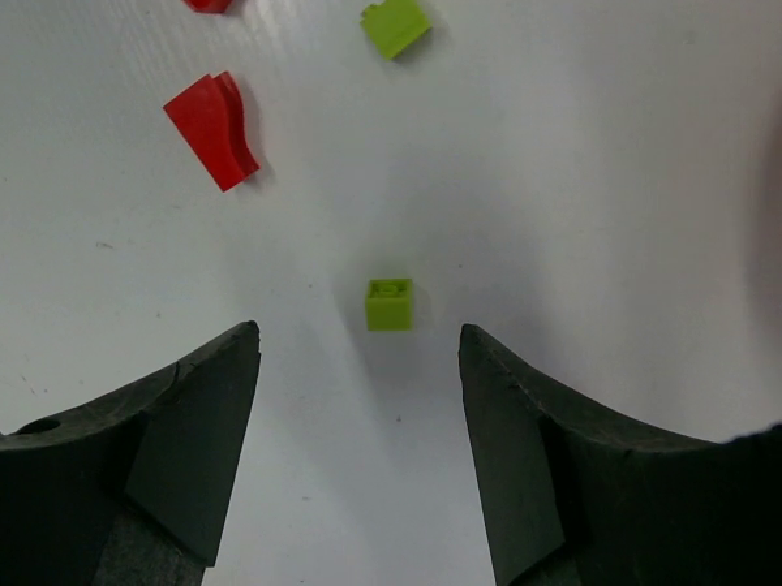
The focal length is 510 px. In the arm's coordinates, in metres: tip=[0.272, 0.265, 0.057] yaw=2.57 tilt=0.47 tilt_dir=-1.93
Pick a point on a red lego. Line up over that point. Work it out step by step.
Red lego: at (206, 113)
Spot straight below the gripper: (374, 273)
Gap right in the picture: about -0.050 m
Gap up in the picture: about 0.059 m
Picture right, in the arm's axes = (cos(yaw), sin(yaw)) = (cos(2.57), sin(2.57)) = (-0.841, 0.541)
Picture up, in the arm's axes = (-sin(yaw), cos(yaw)) = (-0.541, -0.841)
Move = gap right * picture right + gap up * picture up = -0.050 * (-0.841, 0.541) + 0.059 * (-0.541, -0.841) = (0.010, -0.077) m
New position = tip + move = (0.272, 0.265) + (0.010, -0.077) = (0.282, 0.188) m
Length of the move = sqrt(0.010^2 + (-0.077)^2) = 0.078 m
Already lined up (within 0.02 m)? 0.078 >= 0.02, so no
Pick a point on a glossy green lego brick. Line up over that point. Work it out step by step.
Glossy green lego brick: at (395, 22)
Spot straight below the gripper: (374, 273)
Gap right in the picture: about 0.008 m
Gap up in the picture: about 0.084 m
Picture right, in the arm's axes = (cos(yaw), sin(yaw)) = (cos(2.57), sin(2.57)) = (-0.841, 0.541)
Picture up, in the arm's axes = (-sin(yaw), cos(yaw)) = (-0.541, -0.841)
Move = gap right * picture right + gap up * picture up = 0.008 * (-0.841, 0.541) + 0.084 * (-0.541, -0.841) = (-0.052, -0.066) m
New position = tip + move = (0.272, 0.265) + (-0.052, -0.066) = (0.220, 0.199) m
Length of the move = sqrt((-0.052)^2 + (-0.066)^2) = 0.084 m
Already lined up (within 0.02 m)? 0.084 >= 0.02, so no
